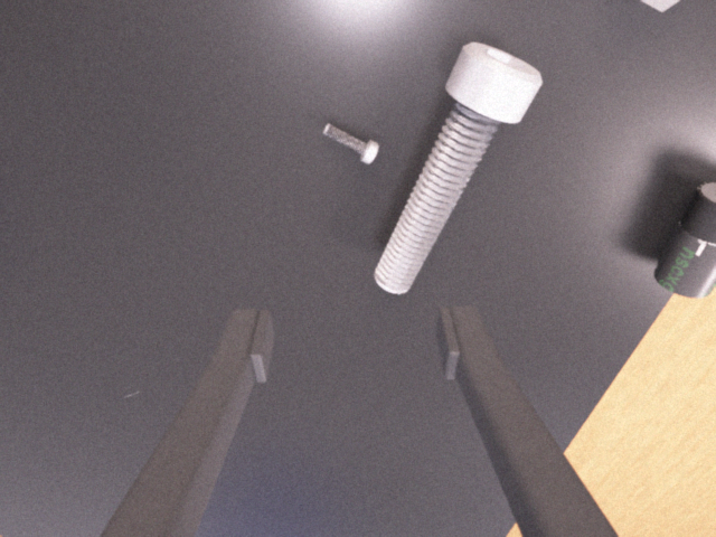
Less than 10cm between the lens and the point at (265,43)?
nope
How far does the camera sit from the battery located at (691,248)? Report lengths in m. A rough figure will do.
0.20
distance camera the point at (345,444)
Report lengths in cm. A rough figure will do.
36
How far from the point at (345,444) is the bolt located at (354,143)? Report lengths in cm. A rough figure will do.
26
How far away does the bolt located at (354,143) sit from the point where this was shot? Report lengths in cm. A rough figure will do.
19
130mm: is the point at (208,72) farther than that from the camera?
yep
